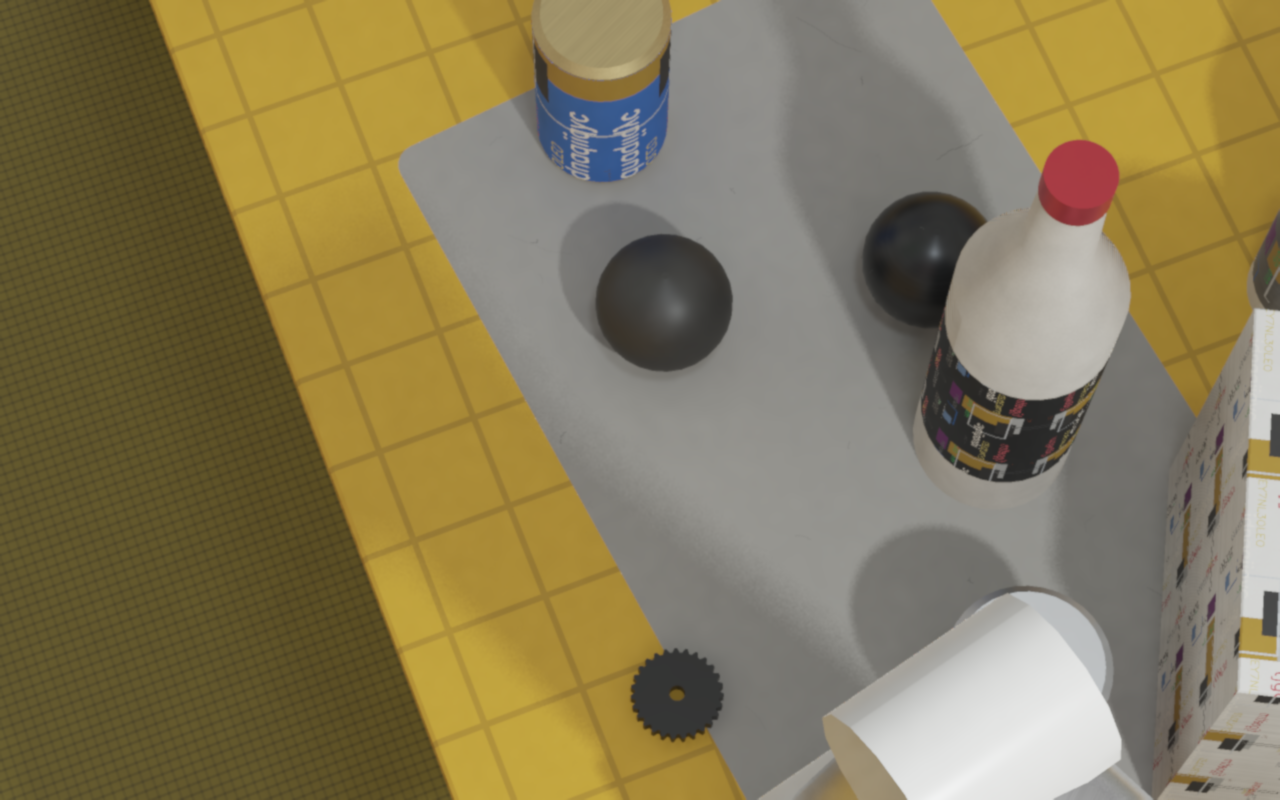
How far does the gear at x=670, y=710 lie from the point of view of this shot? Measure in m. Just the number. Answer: 1.40
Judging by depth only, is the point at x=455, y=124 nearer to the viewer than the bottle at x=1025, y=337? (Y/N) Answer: N
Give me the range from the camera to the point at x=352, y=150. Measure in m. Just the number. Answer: 1.51
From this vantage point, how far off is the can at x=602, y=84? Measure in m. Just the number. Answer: 1.40
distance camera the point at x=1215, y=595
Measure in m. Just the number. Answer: 1.28
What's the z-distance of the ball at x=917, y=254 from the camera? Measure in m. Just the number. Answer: 1.43
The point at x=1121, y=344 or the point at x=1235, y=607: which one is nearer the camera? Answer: point at x=1235, y=607
